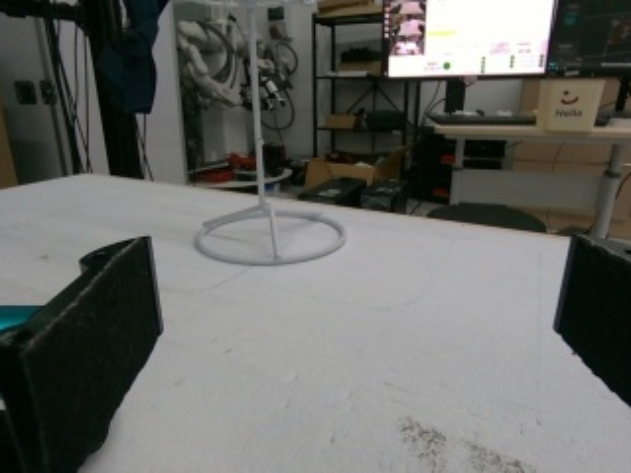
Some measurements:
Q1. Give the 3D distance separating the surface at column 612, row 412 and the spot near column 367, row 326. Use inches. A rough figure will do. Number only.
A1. 5

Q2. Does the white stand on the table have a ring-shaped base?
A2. Yes, it does.

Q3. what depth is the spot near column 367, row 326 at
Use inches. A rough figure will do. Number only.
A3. 10

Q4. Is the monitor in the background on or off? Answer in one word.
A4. On

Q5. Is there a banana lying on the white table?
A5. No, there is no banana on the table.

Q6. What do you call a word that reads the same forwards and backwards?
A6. A palindrome

